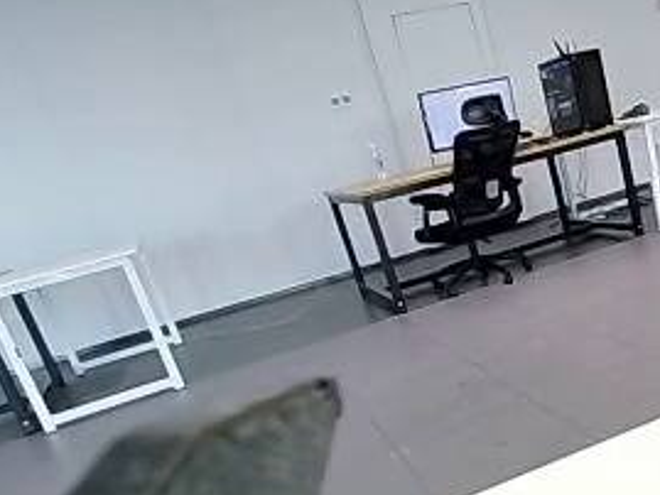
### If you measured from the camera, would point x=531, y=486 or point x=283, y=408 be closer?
Point x=283, y=408.

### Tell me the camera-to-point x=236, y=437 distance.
Approximately 7.7 cm.

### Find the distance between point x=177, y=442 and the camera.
Approximately 7.2 cm.

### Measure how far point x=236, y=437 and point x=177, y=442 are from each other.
Approximately 0.7 cm.

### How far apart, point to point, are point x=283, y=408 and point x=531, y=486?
Approximately 39.7 cm.

